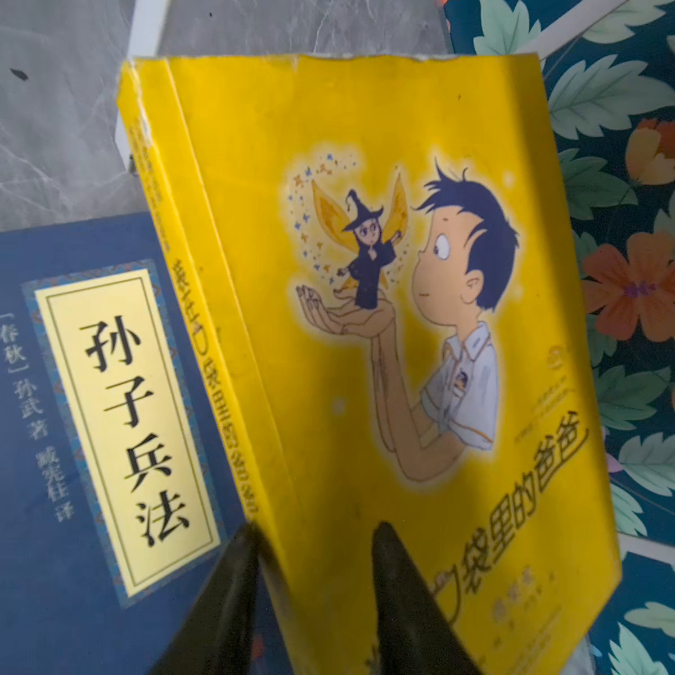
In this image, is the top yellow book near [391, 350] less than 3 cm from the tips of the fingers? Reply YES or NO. NO
